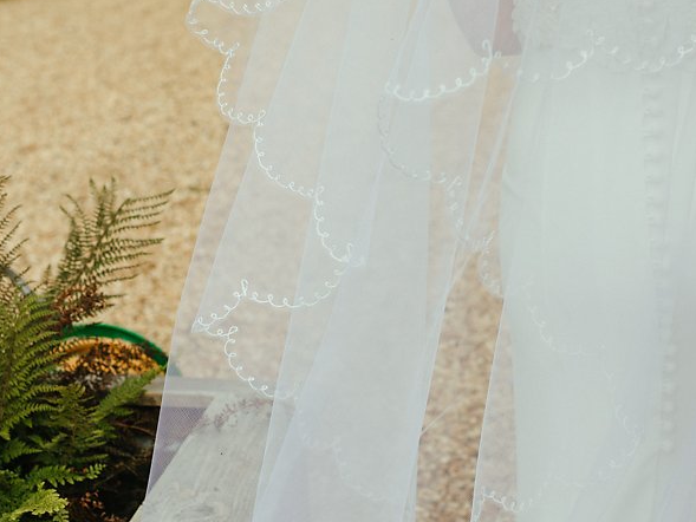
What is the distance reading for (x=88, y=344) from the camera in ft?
9.68

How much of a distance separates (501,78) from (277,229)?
471mm

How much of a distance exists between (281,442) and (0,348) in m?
0.80

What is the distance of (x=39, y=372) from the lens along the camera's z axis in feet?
8.36

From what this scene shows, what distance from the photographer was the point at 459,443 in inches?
144

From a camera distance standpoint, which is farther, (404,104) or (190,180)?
(190,180)

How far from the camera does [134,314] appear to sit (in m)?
5.28

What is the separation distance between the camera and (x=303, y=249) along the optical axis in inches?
78.1

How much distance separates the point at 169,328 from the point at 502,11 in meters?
3.48

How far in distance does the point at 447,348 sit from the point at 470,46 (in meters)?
0.51

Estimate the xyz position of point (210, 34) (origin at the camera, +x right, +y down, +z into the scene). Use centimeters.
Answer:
(-22, -37, 206)

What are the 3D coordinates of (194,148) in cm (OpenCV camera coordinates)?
(-89, -66, 735)

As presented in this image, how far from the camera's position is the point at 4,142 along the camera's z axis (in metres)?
7.64

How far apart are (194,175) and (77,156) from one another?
872mm

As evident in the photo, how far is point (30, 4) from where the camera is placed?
11.5 meters

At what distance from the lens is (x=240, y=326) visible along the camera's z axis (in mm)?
2071

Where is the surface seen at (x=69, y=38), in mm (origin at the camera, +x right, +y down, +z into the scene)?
(-2226, -1789, 10184)

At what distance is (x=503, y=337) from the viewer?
1837 mm

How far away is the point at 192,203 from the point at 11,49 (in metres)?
3.98
